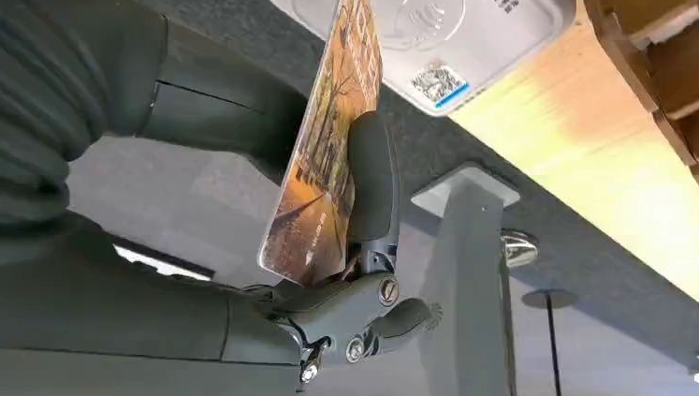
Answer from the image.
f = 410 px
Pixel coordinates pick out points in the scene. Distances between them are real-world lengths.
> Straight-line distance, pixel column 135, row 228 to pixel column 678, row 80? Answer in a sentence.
From pixel column 135, row 228 to pixel column 678, row 80 it is 2.52 m.
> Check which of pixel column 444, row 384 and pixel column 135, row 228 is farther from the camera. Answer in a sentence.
Comparing how far pixel column 444, row 384 and pixel column 135, row 228 are from the camera, the farther is pixel column 135, row 228.
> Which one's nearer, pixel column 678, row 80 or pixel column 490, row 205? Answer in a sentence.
Comparing how far pixel column 678, row 80 and pixel column 490, row 205 are from the camera, the nearer is pixel column 678, row 80.
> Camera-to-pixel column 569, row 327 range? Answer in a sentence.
The distance between the camera and pixel column 569, row 327 comes out to 2.50 m.
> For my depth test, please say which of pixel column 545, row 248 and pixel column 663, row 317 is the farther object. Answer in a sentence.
Of pixel column 545, row 248 and pixel column 663, row 317, the one farther from the camera is pixel column 663, row 317.
